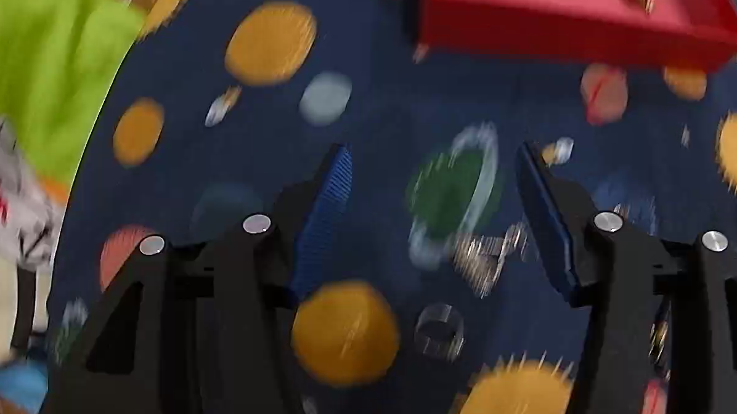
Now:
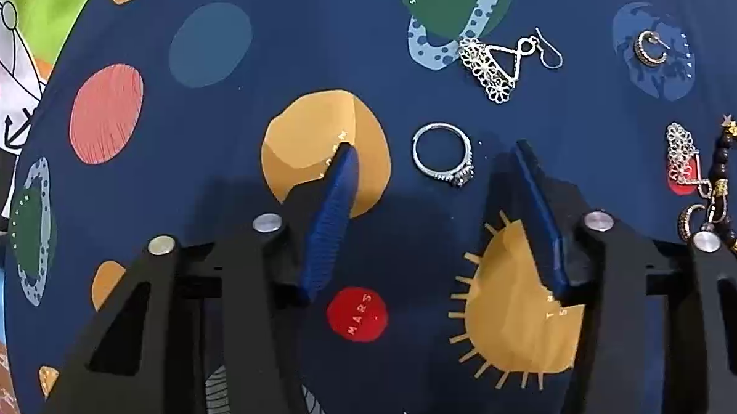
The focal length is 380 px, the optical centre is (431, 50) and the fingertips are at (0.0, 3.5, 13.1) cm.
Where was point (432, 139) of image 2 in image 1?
[430, 329]
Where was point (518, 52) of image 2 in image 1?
[504, 244]
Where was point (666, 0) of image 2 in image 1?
[642, 171]
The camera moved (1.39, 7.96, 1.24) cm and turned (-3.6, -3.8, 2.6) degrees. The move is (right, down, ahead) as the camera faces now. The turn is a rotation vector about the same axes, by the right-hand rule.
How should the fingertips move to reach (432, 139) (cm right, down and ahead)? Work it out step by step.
In image 1: (430, 329)
Lens distortion: too large to triangulate
Depth by eye ≈ 13.1 cm
Right of the camera = (x − centre x) × depth / focal length = (432 − 431) × 13.1 / 380 = 0.0 cm
Down from the camera = (y − centre y) × depth / focal length = (139 − 50) × 13.1 / 380 = 3.1 cm
Offset = (right, down, depth) − fingertips = (0.0, 3.1, 13.1) − (0.0, 3.5, 13.1) = (0.0, -0.4, 0.0) cm
Is that point where the fingertips would close? yes
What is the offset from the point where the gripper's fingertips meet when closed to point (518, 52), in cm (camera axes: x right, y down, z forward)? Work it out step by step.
In image 1: (504, 244)
Lens distortion: too large to triangulate
Depth by eye ≈ 15.2 cm
Right of the camera = (x − centre x) × depth / focal length = (518 − 431) × 15.2 / 380 = 3.5 cm
Down from the camera = (y − centre y) × depth / focal length = (52 − 50) × 15.2 / 380 = 0.1 cm
Offset = (right, down, depth) − fingertips = (3.5, 0.1, 15.2) − (0.0, 3.5, 13.1) = (3.5, -3.4, 2.1) cm
Is that point where the fingertips would close? no
